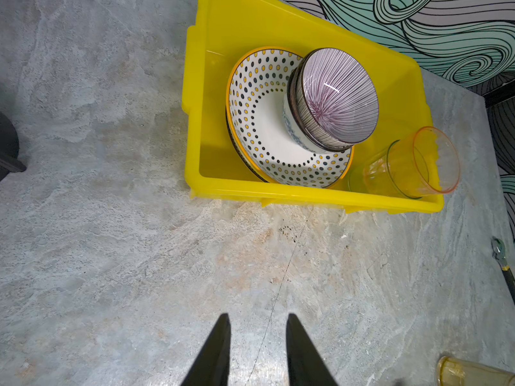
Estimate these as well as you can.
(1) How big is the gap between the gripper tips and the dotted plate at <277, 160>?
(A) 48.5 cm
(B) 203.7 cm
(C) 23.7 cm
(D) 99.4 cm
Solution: (C)
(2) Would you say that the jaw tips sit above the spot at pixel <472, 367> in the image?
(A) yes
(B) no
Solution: (A)
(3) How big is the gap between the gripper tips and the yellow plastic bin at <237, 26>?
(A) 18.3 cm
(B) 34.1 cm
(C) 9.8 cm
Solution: (B)
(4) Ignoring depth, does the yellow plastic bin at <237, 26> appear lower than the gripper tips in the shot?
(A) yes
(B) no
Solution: (B)
